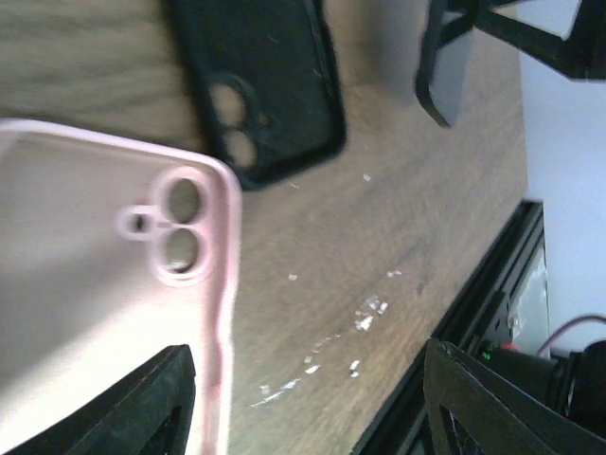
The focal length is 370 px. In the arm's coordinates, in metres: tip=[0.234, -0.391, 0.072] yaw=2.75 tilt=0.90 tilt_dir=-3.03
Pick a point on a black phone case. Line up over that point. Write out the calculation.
Black phone case: pixel (268, 49)
Where the gripper would land: (191, 322)
Error right in the picture ≈ 0.036 m
Error up in the picture ≈ 0.106 m
Picture right, in the arm's axes = (cos(yaw), sin(yaw)) = (cos(2.75), sin(2.75)) = (-0.924, 0.382)
Picture up, in the arm's axes = (-sin(yaw), cos(yaw)) = (-0.382, -0.924)
Move = error right · picture right + error up · picture up = 0.036 · (-0.924, 0.382) + 0.106 · (-0.382, -0.924) = (-0.074, -0.084) m
Goal = tip + move = (0.234, -0.391) + (-0.074, -0.084) = (0.160, -0.475) m
Length of the move = √((-0.074)² + (-0.084)²) = 0.112 m
Already lined up (within 0.02 m)? 0.112 ≥ 0.02, so no
